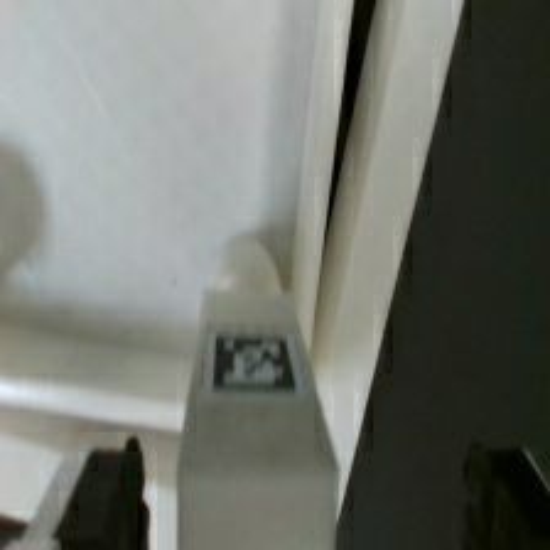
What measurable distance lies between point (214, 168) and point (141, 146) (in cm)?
2.9

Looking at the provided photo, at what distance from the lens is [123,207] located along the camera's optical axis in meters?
0.155

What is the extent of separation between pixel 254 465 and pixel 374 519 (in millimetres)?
146

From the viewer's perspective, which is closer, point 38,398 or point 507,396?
point 38,398

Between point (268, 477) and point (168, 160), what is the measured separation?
10.0cm

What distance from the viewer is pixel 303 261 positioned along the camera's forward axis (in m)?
0.154

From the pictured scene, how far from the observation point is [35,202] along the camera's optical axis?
15.0 centimetres

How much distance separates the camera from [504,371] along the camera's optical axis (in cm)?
19.9

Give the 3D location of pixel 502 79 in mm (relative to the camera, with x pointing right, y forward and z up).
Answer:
(98, 171, 47)

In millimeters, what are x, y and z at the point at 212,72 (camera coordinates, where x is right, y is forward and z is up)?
(-26, 151, 43)

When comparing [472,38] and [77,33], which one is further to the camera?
[472,38]

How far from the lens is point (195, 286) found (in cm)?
16.4

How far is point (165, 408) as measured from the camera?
0.487ft

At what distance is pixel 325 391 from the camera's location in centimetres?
15.3

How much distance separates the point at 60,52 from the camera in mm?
142

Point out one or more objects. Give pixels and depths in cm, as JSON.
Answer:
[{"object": "leg", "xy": [251, 430], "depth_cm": 8.3}]

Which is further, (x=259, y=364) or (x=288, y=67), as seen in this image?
(x=288, y=67)

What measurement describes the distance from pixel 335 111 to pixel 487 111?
0.245ft
